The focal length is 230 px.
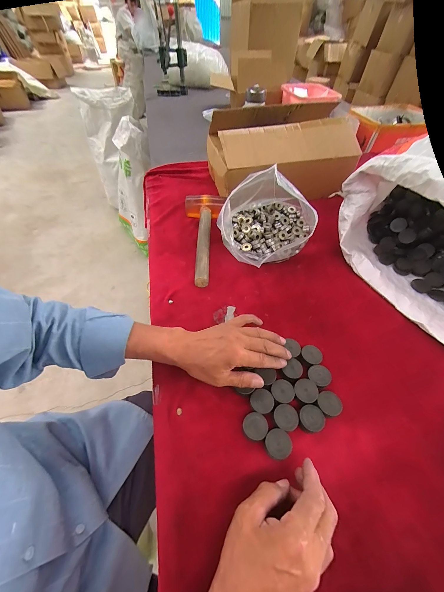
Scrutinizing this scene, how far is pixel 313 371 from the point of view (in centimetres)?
35.7

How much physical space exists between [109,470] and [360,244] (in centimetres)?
68.1

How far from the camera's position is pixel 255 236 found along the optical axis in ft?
1.657

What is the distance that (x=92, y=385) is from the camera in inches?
43.18

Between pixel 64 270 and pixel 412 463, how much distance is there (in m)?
1.801

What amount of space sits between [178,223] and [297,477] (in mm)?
562

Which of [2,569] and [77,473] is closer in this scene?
[2,569]

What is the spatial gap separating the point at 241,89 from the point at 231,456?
4.796 ft

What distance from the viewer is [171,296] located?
1.520 feet

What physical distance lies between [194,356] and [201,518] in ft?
0.592

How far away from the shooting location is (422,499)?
277mm

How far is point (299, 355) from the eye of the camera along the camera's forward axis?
0.373 metres

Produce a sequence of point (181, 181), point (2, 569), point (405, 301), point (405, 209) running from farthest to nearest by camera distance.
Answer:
point (181, 181), point (405, 209), point (405, 301), point (2, 569)

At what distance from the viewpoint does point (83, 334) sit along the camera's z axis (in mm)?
330

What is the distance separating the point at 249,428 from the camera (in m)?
0.306

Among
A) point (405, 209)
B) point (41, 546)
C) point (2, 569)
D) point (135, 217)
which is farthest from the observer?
point (135, 217)

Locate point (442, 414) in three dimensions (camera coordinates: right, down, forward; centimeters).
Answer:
(31.3, 16.8, 33.2)

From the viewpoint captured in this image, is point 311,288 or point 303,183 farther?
point 303,183

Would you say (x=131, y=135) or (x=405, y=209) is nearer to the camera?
(x=405, y=209)

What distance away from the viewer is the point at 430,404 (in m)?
0.340

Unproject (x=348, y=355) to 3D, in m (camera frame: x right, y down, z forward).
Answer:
(0.208, 0.098, 0.385)

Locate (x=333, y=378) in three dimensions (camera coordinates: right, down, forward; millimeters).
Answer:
(167, 124, 351)

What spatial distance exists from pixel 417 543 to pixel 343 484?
0.080 m
